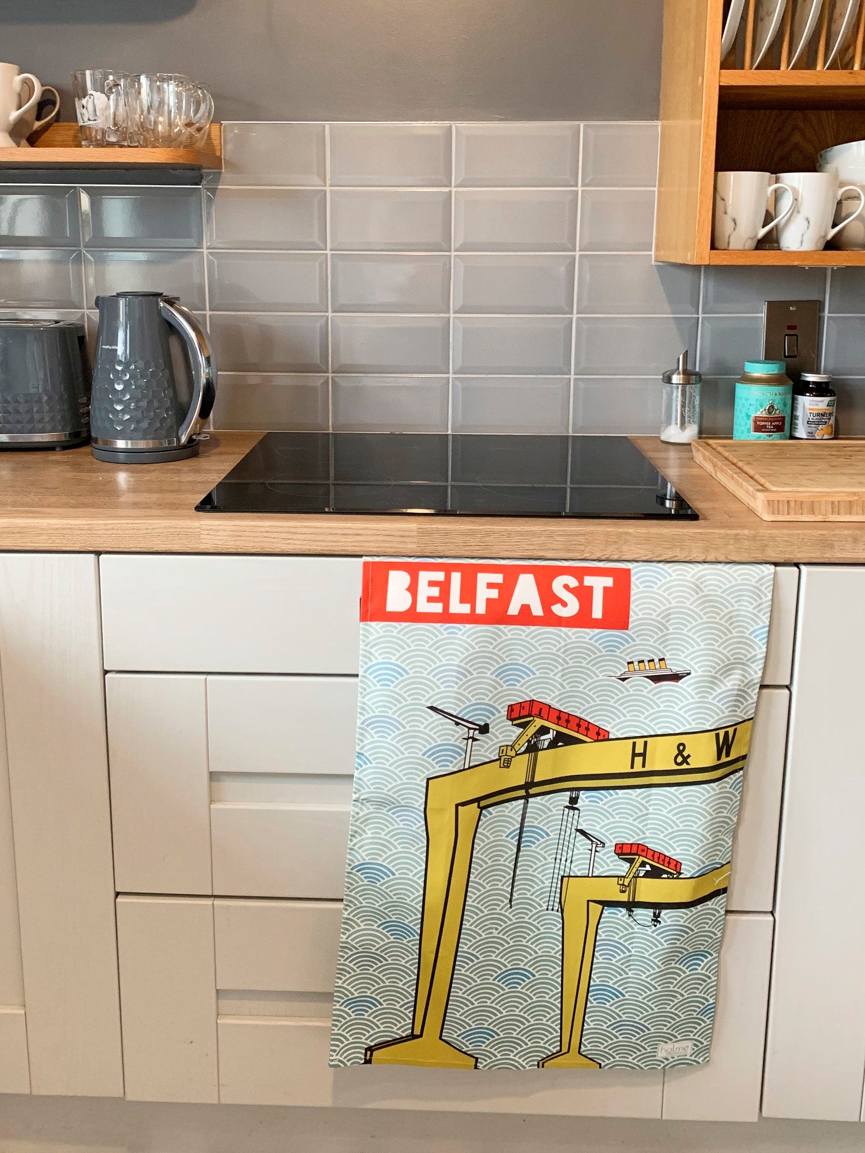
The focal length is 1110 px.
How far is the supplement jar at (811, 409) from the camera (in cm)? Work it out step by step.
Edge pixels: (813, 373), (813, 439)
Physical size ≈ 9.8 cm
Size in the image = 439 - 373 = 66 px
Distance from the camera = focal length * physical size / size in the image = 1110 * 9.8 / 66 = 164.8 cm
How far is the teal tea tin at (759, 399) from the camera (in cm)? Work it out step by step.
Edge pixels: (762, 360), (762, 439)
Physical size ≈ 11.8 cm
Size in the image = 439 - 360 = 79 px
Distance from the camera = focal length * physical size / size in the image = 1110 * 11.8 / 79 = 165.8 cm
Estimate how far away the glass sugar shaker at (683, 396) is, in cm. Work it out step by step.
Edge pixels: (684, 351), (681, 443)
Physical size ≈ 14.0 cm
Size in the image = sqrt((684 - 681)^2 + (443 - 351)^2) = 92 px
Distance from the camera = focal length * physical size / size in the image = 1110 * 14.0 / 92 = 168.9 cm
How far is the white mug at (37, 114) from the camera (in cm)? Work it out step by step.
Edge pixels: (44, 85), (28, 146)
Physical size ≈ 9.2 cm
Size in the image = sqrt((44 - 28)^2 + (146 - 85)^2) = 63 px
Distance from the camera = focal length * physical size / size in the image = 1110 * 9.2 / 63 = 162.1 cm
